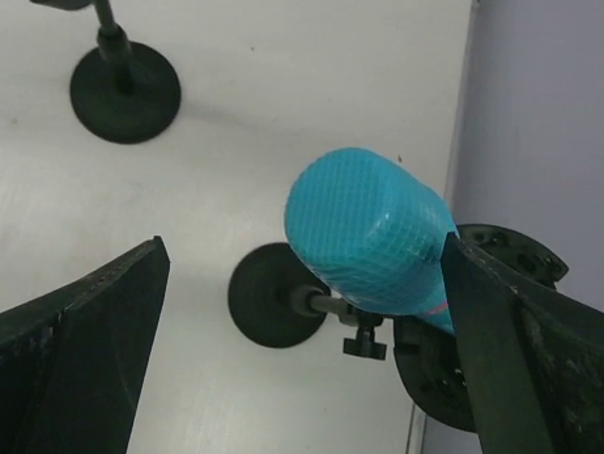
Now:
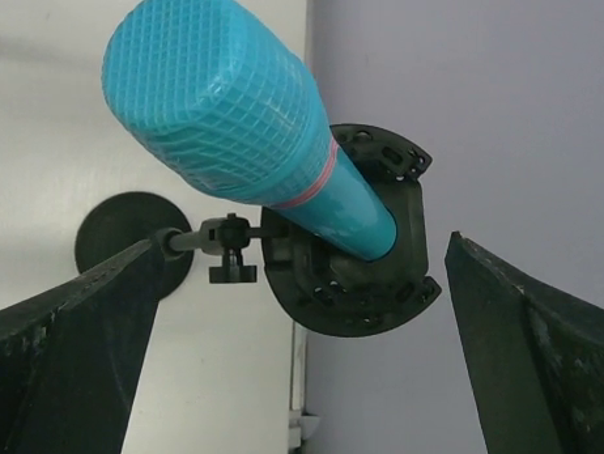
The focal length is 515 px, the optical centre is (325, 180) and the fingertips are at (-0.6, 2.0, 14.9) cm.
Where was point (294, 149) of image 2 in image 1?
[427, 283]
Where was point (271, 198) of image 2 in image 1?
[405, 312]
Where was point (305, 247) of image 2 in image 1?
[432, 340]
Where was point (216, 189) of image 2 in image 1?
[362, 305]
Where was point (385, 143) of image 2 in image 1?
[520, 249]
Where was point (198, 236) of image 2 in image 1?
[337, 303]
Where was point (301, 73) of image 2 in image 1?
[440, 217]
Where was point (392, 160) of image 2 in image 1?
[526, 267]
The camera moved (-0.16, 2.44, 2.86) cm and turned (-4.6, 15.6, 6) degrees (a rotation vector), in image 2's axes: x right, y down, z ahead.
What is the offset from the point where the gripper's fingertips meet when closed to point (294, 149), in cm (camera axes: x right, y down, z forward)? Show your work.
Match in image 1: (427, 283)
Lens distortion: small
Without the rotation = (427, 283) rotated by (4.6, -15.6, -6) degrees = (293, 235)
Shift in y = 235 - 149 = 86 px
Pixels from centre = 235 - 180 = 55 px
Depth = (focal length × move down - pixels from centre × move ahead) / shift = (515 × 2.44 - 55 × 2.86) / 86 = (1256.6 - 157.3) / 86 = 1099.3 / 86 = 12.8 cm
Right of the camera = (x - centre x) × depth / focal length = (294 - 325) × 12.8 / 515 = -0.8 cm
Down from the camera = (y - centre y) × depth / focal length = (149 - 180) × 12.8 / 515 = -0.8 cm
From the fingertips = (right, down, depth) - fingertips = (-0.8, -0.8, 12.8) - (-0.6, 2.0, 14.9) = (-0.2, -2.8, -2.1) cm
Between the fingers? no
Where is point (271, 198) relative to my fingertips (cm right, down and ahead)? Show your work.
Match in image 1: (405, 312)
Lens distortion: small
Without the rotation = (405, 312) rotated by (4.6, -15.6, -6) degrees = (275, 266)
Shift in y = 266 - 198 = 68 px
Pixels from centre = 266 - 180 = 86 px
Depth = (focal length × move down - pixels from centre × move ahead) / shift = (515 × 2.44 - 86 × 2.86) / 68 = (1256.6 - 245.96) / 68 = 1010.64 / 68 = 14.9 cm
Right of the camera = (x - centre x) × depth / focal length = (271 - 325) × 14.9 / 515 = -1.6 cm
Down from the camera = (y - centre y) × depth / focal length = (198 - 180) × 14.9 / 515 = 0.5 cm
From the fingertips = (right, down, depth) - fingertips = (-1.6, 0.5, 14.9) - (-0.6, 2.0, 14.9) = (-1.0, -1.5, 0.0) cm
Between the fingers? maybe
